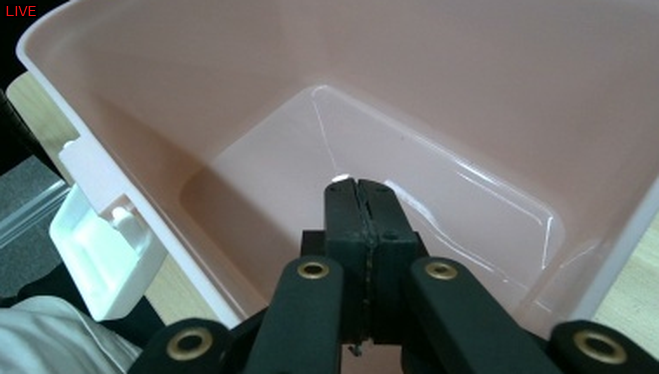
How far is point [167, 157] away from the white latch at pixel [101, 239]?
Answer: 13.0 centimeters
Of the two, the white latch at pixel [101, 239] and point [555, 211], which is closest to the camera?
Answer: The white latch at pixel [101, 239]
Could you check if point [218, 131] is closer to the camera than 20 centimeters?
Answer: No
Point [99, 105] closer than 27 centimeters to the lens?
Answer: Yes
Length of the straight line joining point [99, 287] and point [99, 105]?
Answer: 11.9 centimeters
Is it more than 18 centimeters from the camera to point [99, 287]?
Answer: No
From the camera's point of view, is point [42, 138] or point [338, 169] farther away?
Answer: Point [42, 138]
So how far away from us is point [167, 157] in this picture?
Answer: 23.7 centimeters
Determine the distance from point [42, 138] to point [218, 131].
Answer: 18.5 centimeters
